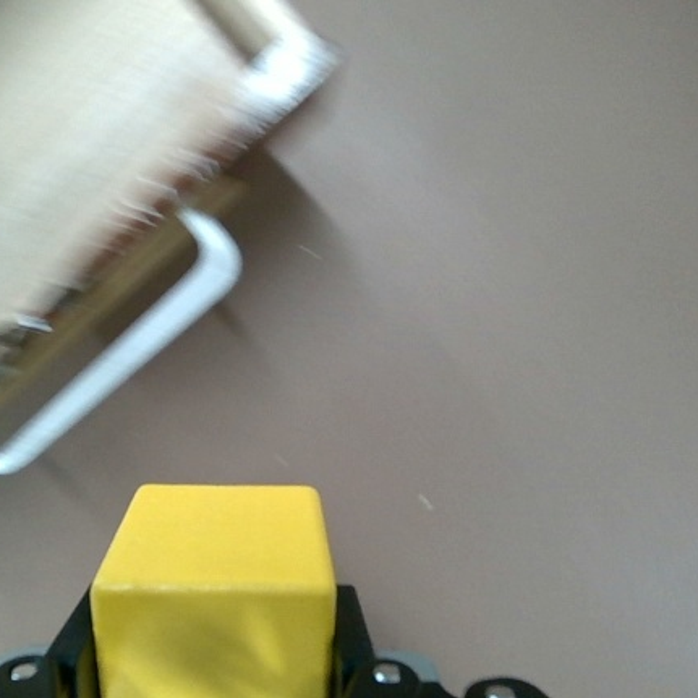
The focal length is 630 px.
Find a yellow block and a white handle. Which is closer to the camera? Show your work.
Yellow block: pixel (216, 582), depth: about 13.1 cm
White handle: pixel (216, 271), depth: about 29.4 cm
Compare the depths: 13.1 < 29.4
Closer to the camera: yellow block
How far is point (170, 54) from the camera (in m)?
0.30
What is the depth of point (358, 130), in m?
0.42
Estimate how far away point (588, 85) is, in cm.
40.7
